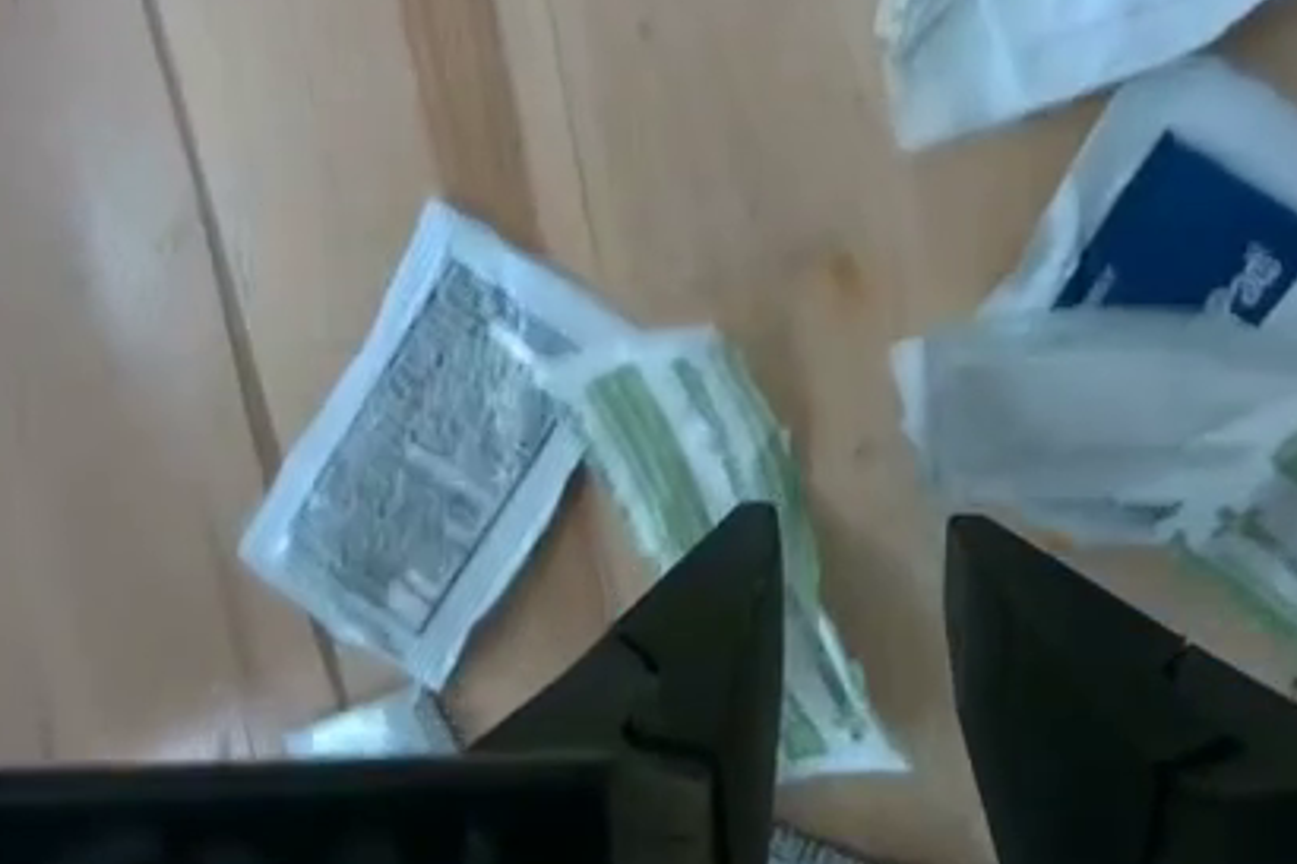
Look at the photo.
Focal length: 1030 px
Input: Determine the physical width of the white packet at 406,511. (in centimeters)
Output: 3.1 centimeters
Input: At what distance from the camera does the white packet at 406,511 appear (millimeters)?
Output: 128 millimeters
